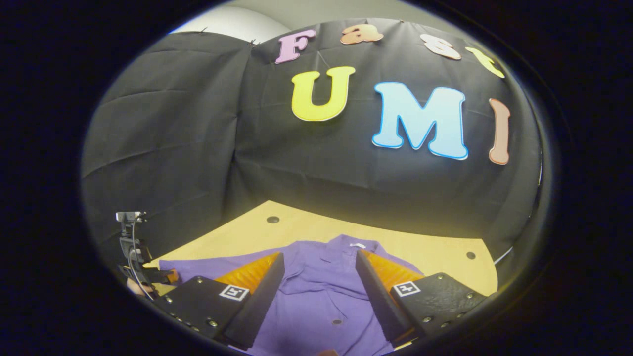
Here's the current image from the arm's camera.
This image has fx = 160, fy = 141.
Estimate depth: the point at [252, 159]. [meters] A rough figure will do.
It's about 0.84 m away.
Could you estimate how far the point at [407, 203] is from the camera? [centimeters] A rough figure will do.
Somewhere near 50 cm.
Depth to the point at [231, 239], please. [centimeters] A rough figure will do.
Around 44 cm.
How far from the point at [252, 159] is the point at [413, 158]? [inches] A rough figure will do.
Roughly 31 in in a straight line.
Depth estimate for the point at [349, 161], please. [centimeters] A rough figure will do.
Its depth is about 58 cm.
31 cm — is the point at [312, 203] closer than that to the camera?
no
